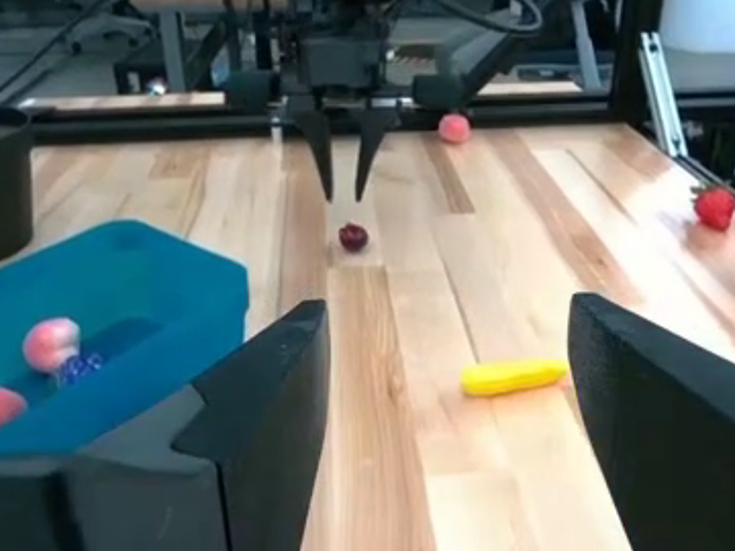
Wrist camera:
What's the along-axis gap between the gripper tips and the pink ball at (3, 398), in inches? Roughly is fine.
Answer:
7 inches.
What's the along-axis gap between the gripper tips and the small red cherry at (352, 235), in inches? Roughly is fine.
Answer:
16 inches.
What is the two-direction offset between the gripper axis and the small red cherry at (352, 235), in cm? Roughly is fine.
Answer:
Move 4 centimetres to the left and 14 centimetres down.
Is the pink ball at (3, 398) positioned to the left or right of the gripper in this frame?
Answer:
Left, no doubt.
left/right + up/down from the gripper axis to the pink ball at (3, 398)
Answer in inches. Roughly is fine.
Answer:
In the end effector's frame, pointing the fingers straight at the pink ball at (3, 398) calls for a shift of 8 inches to the left and 6 inches down.
